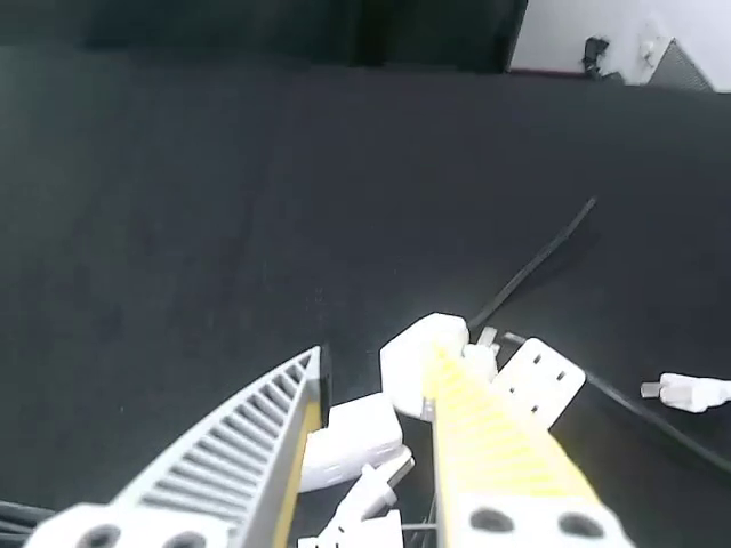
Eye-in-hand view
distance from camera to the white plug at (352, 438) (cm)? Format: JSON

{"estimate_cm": 20.2}

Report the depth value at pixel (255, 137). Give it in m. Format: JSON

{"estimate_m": 0.354}

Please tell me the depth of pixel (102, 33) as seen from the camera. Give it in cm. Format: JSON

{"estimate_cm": 42.2}

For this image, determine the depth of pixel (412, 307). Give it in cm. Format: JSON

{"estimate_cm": 27.3}

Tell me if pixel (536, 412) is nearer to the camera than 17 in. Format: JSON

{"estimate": true}

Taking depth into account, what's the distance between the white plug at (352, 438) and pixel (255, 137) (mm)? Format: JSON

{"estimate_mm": 227}

